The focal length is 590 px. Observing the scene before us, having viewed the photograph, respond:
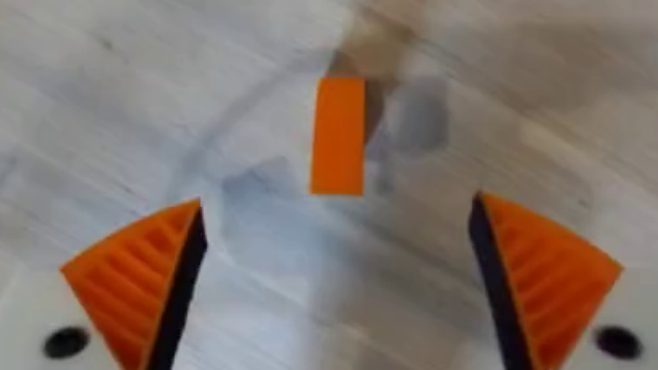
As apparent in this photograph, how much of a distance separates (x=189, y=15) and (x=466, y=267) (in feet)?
0.625

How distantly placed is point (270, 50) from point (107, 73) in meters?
0.084

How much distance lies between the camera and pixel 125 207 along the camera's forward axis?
312 mm

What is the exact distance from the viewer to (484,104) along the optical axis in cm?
29.3

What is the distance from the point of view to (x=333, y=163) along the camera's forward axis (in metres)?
0.218

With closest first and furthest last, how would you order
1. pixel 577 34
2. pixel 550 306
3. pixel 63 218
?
pixel 550 306 < pixel 577 34 < pixel 63 218

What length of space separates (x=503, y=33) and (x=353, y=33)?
0.237ft

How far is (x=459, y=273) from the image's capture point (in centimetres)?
31.2

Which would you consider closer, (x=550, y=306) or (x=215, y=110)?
(x=550, y=306)

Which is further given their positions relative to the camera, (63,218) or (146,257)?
(63,218)

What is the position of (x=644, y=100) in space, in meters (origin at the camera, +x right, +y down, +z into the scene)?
(0.153, -0.041, 0.290)

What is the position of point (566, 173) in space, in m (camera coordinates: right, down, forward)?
(0.119, -0.006, 0.299)

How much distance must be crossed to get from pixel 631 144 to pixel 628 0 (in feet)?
0.226

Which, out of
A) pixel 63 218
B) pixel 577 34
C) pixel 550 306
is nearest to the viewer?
pixel 550 306

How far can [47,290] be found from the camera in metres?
0.165

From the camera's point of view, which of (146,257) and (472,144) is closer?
(146,257)

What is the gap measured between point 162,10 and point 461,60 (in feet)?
0.487

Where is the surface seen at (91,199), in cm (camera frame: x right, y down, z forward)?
(-12.6, 0.8, 31.2)

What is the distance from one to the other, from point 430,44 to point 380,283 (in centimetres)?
12.6

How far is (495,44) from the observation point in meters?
0.288

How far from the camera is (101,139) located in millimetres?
305

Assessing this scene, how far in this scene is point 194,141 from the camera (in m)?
0.303

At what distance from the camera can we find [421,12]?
0.938 feet
